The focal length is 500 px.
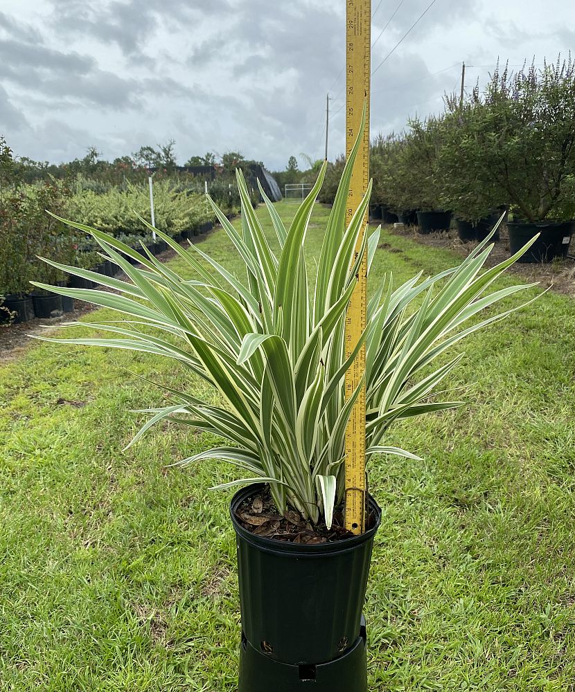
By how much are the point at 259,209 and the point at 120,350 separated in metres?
19.8

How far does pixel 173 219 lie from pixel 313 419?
9489 millimetres

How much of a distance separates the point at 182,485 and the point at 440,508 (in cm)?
102

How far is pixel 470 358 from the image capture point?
3.14 m

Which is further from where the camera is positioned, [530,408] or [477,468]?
[530,408]

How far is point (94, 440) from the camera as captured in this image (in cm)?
232

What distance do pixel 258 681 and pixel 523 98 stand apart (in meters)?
6.24

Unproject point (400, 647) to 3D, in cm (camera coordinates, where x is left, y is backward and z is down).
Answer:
(-31, -138, 84)

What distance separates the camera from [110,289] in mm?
6059

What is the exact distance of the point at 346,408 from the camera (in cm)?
97

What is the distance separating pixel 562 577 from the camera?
156cm

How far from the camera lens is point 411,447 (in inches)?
90.5

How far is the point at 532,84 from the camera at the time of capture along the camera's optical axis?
5496 mm

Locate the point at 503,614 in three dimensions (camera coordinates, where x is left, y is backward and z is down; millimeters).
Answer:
(-624, -1435, 779)

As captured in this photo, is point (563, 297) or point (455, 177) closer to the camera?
point (563, 297)

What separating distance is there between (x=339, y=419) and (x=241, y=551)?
0.35m

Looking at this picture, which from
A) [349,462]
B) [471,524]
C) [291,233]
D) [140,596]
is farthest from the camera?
[471,524]

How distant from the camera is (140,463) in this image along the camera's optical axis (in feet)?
7.13

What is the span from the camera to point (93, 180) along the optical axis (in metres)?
15.7

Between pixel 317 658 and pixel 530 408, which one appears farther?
pixel 530 408

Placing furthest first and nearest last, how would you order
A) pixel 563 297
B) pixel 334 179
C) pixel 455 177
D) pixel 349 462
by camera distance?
1. pixel 334 179
2. pixel 455 177
3. pixel 563 297
4. pixel 349 462

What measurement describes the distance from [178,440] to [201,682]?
4.01 ft

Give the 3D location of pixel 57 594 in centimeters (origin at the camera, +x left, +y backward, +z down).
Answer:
(69, -149, 75)
